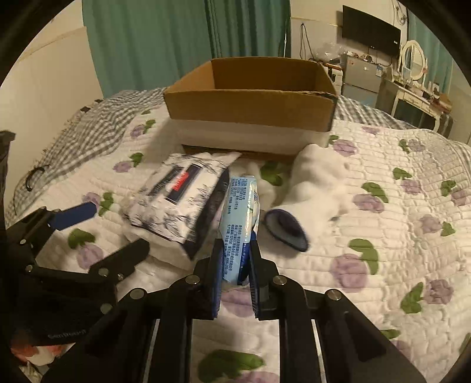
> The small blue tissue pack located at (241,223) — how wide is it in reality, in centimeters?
Maybe 2.0 cm.
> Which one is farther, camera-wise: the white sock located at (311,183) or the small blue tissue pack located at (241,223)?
The white sock, it's more distant.
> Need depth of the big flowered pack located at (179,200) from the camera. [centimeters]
Close to 14.6 cm.
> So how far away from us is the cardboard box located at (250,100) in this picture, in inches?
Approximately 6.7 in.
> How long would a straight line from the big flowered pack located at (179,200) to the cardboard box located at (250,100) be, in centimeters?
Around 12.4 cm, point to point.
